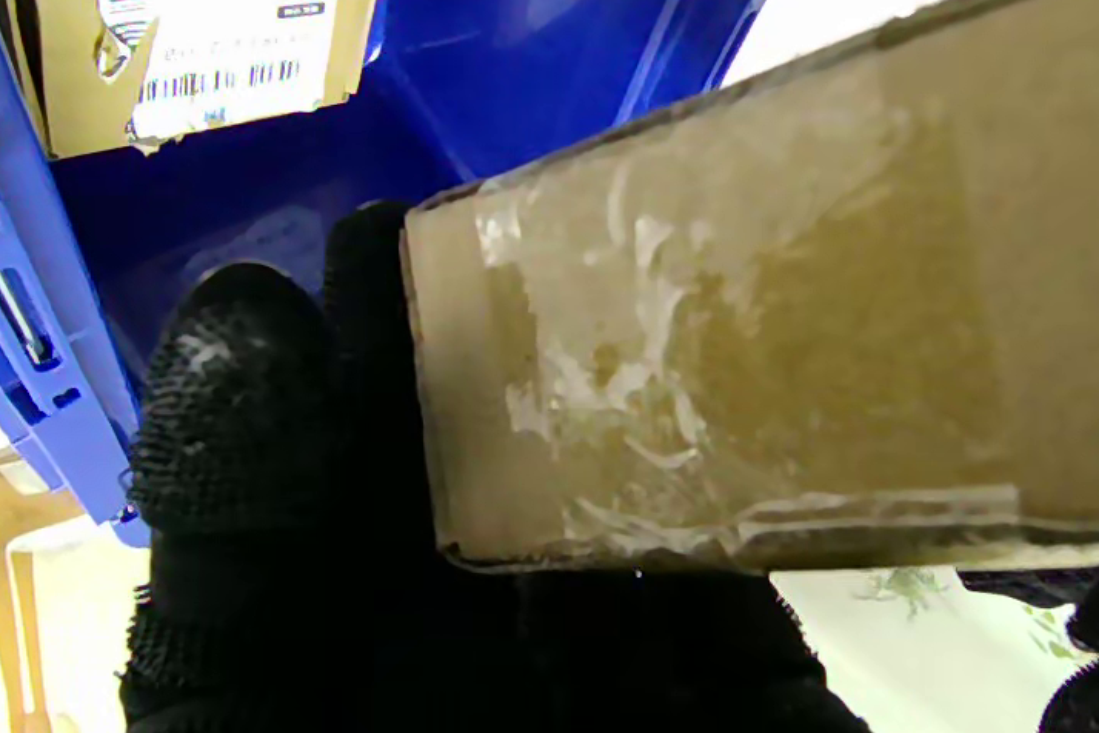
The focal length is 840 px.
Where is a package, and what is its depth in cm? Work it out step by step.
Location: (830, 327)
Edge pixels: (800, 60), (861, 566)
Size in the image = √((861 − 800)² + (566 − 60)²) = 510 px
Physical size ≈ 4.4 cm
Distance = focal length × physical size ÷ size in the image = 840 × 4.4 ÷ 510 = 7.2 cm
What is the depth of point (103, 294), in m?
0.28
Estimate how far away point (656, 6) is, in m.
0.26
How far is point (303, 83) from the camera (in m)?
0.30
